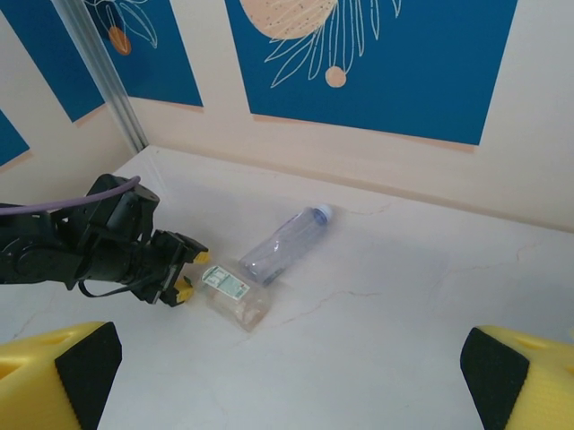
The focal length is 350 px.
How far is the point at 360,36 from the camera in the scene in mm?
504

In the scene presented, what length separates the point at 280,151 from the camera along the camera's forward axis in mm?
738

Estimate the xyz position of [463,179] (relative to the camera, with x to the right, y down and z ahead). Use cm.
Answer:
(29.2, -5.8, 57.4)

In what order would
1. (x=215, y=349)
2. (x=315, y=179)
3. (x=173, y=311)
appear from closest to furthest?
(x=215, y=349), (x=173, y=311), (x=315, y=179)

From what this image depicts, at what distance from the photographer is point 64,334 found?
84 mm

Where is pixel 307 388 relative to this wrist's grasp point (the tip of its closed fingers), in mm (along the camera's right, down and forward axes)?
(26, 180, 338)

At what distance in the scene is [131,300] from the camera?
0.570 m

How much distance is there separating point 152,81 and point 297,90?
0.374 metres

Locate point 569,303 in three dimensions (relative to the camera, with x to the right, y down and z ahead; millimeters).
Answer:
(375, 116, 460)

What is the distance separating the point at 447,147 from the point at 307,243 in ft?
0.883

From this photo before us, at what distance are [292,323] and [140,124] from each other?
2.293ft

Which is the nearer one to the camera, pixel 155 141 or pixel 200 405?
pixel 200 405

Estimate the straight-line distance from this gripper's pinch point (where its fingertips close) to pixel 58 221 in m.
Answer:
0.387

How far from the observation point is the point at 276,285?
550 millimetres

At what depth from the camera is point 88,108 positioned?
83.1 centimetres

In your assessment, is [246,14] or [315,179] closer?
[246,14]

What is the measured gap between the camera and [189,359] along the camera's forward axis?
48.1 centimetres

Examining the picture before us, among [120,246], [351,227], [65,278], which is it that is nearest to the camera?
[65,278]

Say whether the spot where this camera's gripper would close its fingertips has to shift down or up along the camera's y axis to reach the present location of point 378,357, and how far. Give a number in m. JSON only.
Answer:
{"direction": "down", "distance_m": 0.148}

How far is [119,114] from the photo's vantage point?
0.891 m

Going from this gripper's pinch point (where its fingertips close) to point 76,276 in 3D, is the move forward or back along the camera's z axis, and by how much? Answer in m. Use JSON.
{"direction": "forward", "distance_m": 0.290}

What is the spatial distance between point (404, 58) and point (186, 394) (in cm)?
54.0

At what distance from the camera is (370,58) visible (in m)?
0.519

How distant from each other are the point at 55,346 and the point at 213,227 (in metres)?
0.597

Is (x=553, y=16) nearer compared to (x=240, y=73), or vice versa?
(x=553, y=16)

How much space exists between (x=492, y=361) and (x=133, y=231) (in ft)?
1.329

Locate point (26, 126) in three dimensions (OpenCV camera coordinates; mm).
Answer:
(-538, -184, 725)
